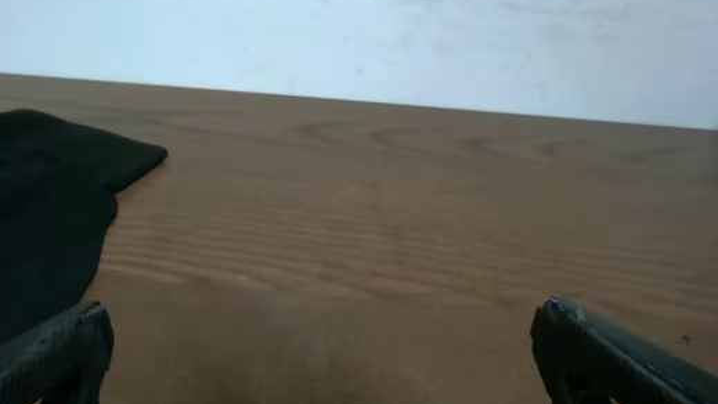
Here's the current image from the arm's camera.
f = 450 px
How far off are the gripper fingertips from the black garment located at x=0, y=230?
34.8 cm
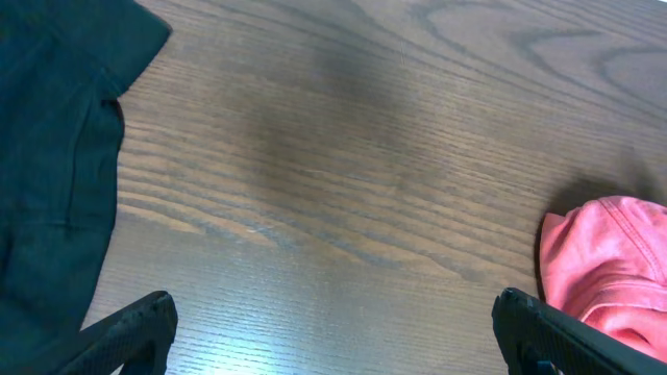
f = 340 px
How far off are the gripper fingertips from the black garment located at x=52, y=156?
28.1 cm
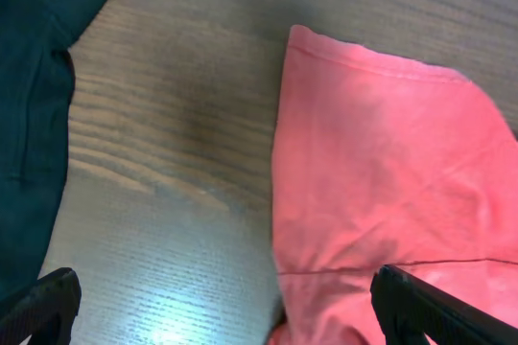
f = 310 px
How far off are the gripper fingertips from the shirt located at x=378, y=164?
19.7 cm
